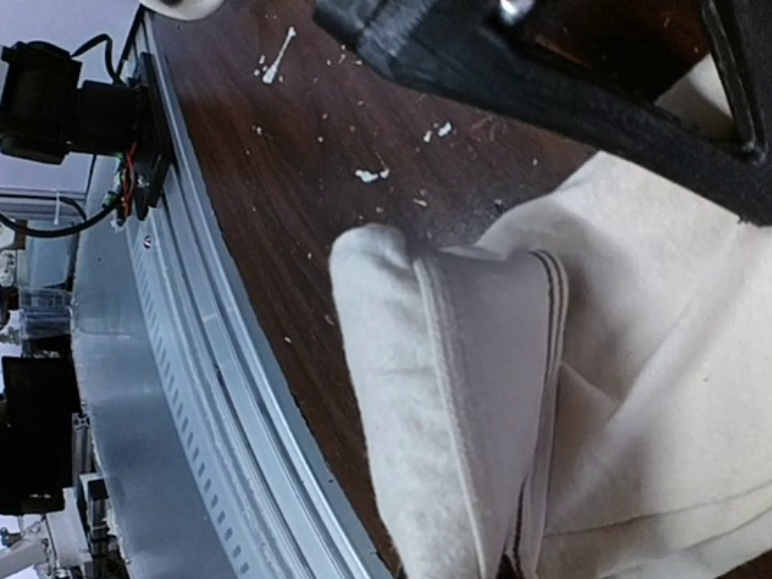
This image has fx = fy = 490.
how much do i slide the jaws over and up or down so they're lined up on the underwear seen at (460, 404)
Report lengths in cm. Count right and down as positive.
(+0, -4)
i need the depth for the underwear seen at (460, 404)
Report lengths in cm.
8
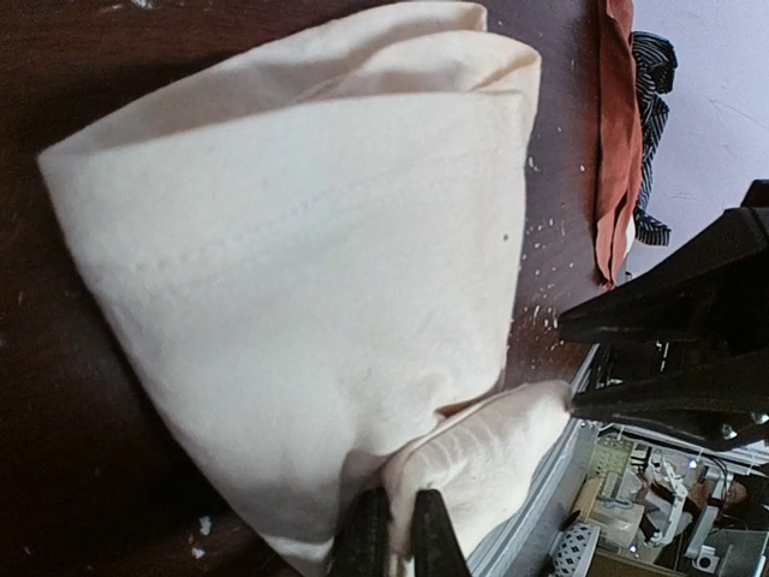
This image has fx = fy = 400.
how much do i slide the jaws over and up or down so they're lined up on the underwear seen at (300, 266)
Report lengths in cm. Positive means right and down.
(-2, -6)
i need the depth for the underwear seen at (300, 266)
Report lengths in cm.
7
